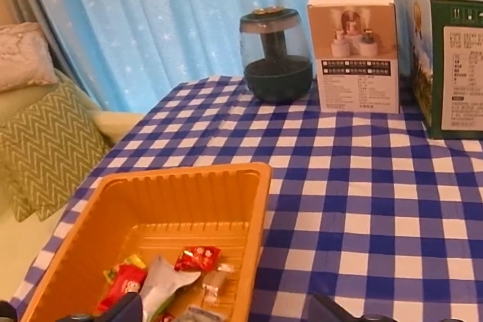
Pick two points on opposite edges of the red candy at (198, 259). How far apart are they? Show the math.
Actual size ≈ 4.5 cm
Endpoints: (177, 259), (218, 259)
Apparent size = 218 - 177 = 41 px
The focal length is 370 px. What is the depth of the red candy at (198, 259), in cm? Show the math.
Distance from the camera = focal length · actual size / apparent size = 370 · 4.5 / 41 = 40.6 cm
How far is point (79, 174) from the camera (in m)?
1.22
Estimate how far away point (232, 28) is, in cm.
91.6
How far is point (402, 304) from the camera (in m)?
0.30
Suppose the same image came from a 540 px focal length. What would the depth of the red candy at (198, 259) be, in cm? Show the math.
Distance from the camera = focal length · actual size / apparent size = 540 · 4.5 / 41 = 59.3 cm
